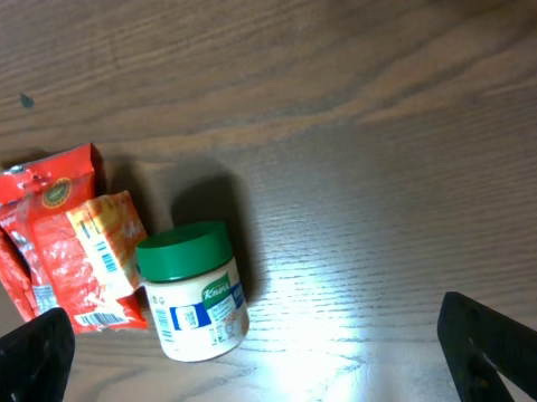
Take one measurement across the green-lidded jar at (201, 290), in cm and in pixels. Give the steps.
Actual span ≈ 6.2 cm
Endpoints: (150, 303), (239, 281)
Span in pixels = √((239 - 150)² + (303 - 281)²) = 92 px
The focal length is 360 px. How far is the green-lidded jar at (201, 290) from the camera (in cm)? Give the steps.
Depth = focal length · actual span / span in pixels = 360 · 6.2 / 92 = 24.3 cm
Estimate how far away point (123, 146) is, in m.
0.297
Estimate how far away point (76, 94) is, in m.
0.299
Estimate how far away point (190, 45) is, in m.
0.264
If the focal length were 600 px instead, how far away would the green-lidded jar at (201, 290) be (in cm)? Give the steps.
Depth = focal length · actual span / span in pixels = 600 · 6.2 / 92 = 40.4 cm
